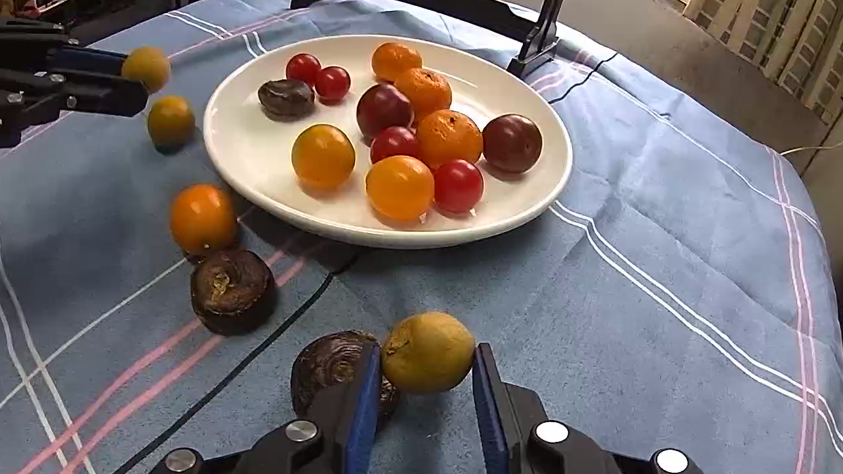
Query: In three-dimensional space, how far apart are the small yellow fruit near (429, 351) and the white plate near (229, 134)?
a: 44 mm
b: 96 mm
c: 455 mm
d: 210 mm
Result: d
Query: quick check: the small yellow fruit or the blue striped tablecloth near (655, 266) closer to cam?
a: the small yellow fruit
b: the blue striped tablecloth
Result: a
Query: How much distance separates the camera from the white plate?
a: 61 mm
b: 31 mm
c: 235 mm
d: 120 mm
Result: c
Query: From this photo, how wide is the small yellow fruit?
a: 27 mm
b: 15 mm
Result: a
